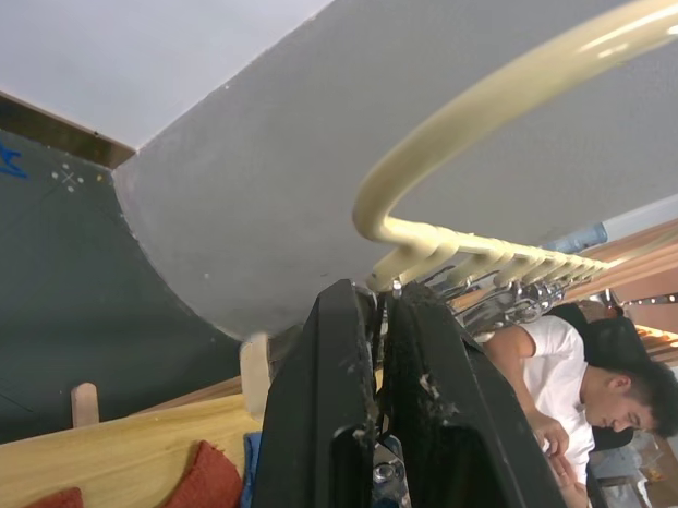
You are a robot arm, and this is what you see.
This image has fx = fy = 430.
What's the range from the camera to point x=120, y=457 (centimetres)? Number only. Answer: 24.5
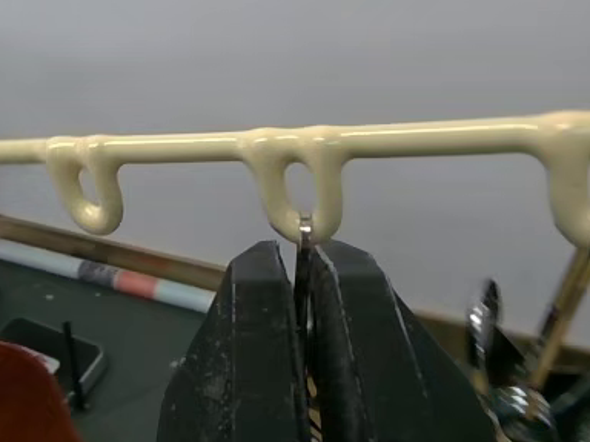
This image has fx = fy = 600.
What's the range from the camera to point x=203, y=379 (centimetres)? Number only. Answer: 6.8
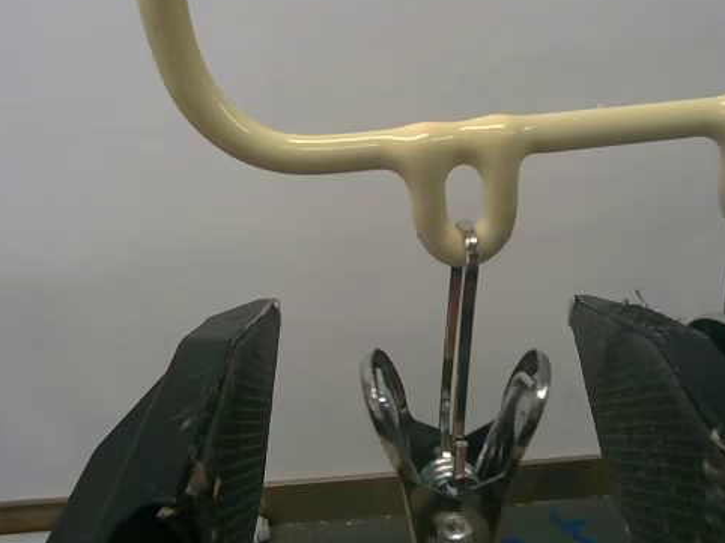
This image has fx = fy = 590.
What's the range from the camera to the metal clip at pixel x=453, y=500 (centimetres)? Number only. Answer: 11.2
